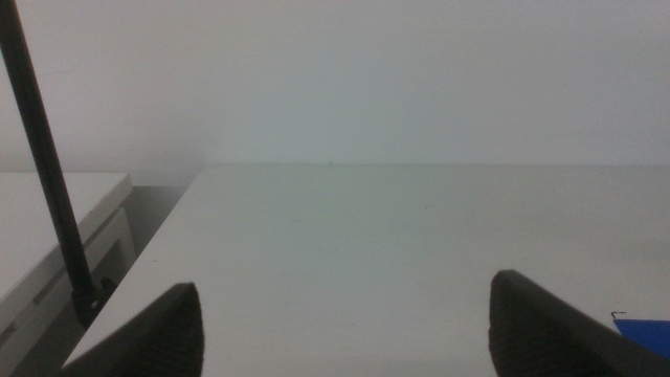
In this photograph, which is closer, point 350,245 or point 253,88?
point 350,245

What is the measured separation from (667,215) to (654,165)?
0.139 m

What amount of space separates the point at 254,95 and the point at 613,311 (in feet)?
1.466

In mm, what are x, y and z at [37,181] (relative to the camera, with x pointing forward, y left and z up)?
(610, 380, 9)

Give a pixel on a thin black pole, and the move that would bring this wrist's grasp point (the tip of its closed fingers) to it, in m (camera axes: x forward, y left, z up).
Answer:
(47, 179), offset (0.296, 0.254, 0.039)

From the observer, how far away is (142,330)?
9.2 centimetres

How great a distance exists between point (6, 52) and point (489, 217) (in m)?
0.463

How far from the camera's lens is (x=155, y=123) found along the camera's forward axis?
62.6 centimetres

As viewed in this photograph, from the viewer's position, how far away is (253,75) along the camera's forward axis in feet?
1.934

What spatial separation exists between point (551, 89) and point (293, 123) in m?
0.319

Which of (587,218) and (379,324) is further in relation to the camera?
(587,218)

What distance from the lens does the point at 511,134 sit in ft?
1.978

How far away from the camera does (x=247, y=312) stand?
1.225 feet

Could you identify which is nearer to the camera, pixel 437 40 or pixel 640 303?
pixel 640 303

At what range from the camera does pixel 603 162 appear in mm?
613

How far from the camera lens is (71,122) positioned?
63.2 centimetres

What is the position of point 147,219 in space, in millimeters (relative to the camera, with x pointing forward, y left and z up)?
(692, 273, -45)

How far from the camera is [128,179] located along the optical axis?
0.633 m
